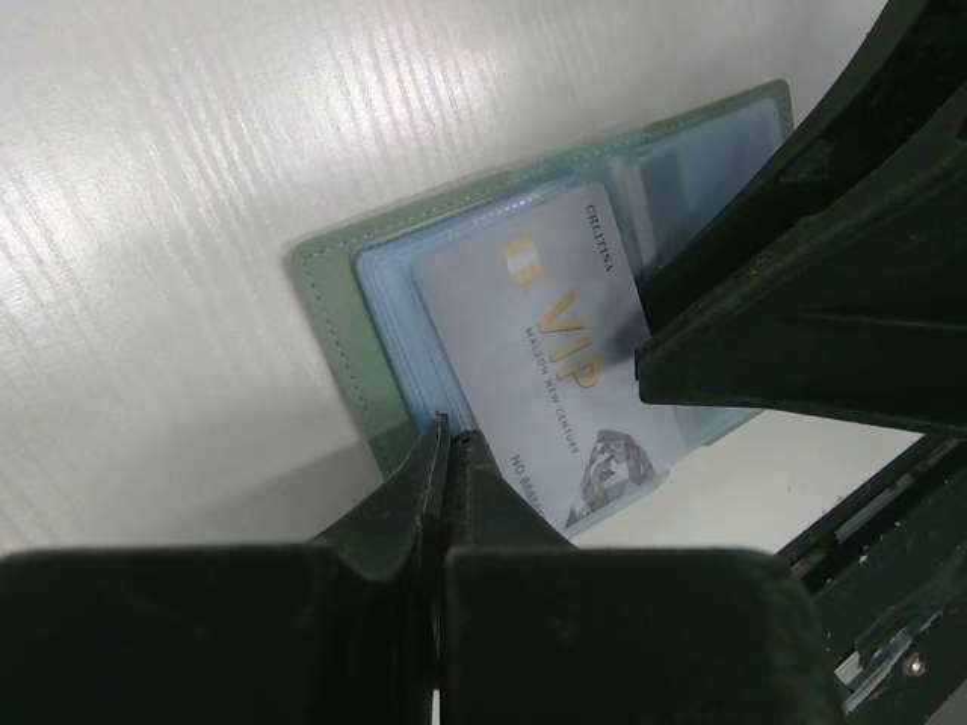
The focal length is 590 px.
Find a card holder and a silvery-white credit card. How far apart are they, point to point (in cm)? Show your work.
Card holder: at (673, 172), depth ≈ 16.5 cm
Silvery-white credit card: at (532, 302), depth ≈ 15.1 cm
Difference in the image plane ≈ 5.6 cm
Depth difference = 16.5 - 15.1 = 1.4 cm
Distance = √(difference in the image plane² + depth difference²) = √(5.6² + 1.4²) = 5.8 cm
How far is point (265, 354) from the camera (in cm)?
13.6
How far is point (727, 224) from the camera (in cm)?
14.6
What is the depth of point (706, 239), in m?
0.150
